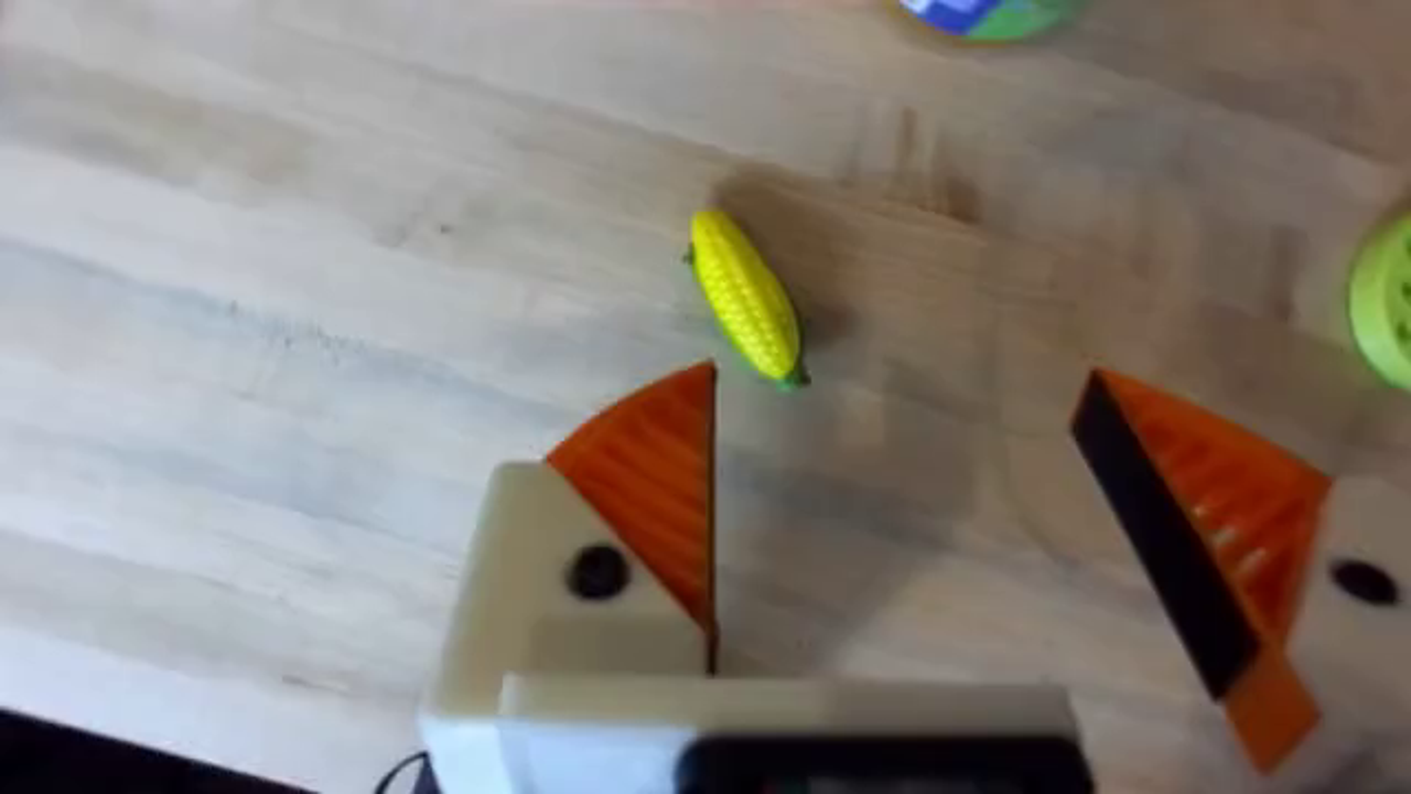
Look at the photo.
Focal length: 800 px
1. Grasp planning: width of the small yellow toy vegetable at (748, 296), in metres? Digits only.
0.036
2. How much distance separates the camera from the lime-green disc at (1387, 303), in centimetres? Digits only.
40.4
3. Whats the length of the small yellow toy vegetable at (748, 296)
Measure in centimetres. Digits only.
9.6
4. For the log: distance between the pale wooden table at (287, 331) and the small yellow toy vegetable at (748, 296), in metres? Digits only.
0.227
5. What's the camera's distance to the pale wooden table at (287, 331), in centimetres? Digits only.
39.6
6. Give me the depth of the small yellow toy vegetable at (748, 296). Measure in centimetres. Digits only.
37.1
